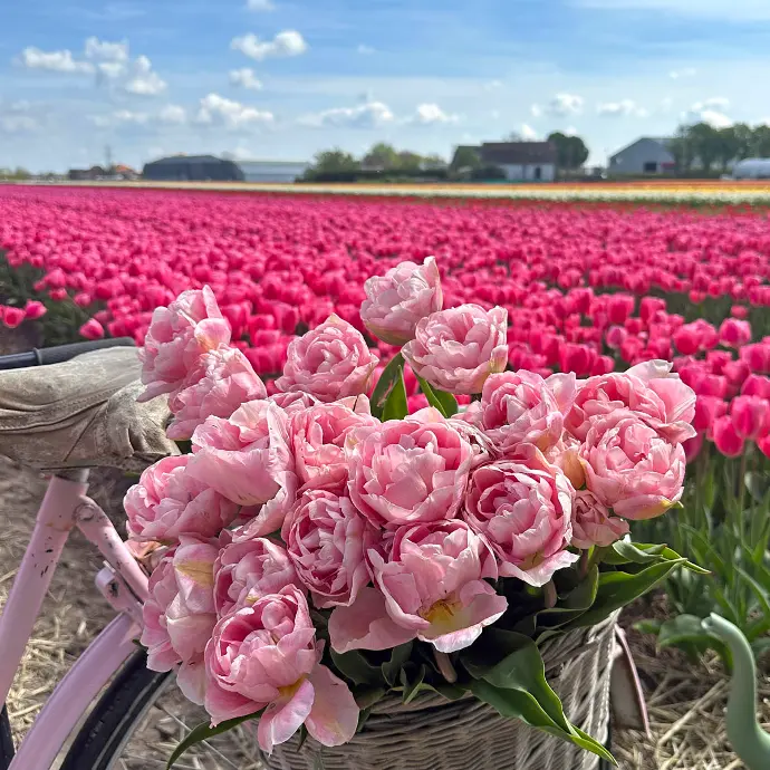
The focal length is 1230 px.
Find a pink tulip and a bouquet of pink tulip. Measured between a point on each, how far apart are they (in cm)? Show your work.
Pink tulip: pixel (423, 592), depth ≈ 83.5 cm
Bouquet of pink tulip: pixel (393, 512), depth ≈ 83.4 cm
Offset in the image plane ≈ 5.8 cm
Depth offset = 83.5 - 83.4 = 0.1 cm
Straight-line distance = sqrt(offset in the image plane^2 + depth offset^2) = sqrt(5.8^2 + 0.1^2) = 5.8 cm
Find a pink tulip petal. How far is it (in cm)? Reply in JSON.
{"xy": [366, 625], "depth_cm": 86.1}
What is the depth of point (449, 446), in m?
0.862
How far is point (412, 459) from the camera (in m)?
0.838
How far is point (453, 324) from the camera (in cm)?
100.9
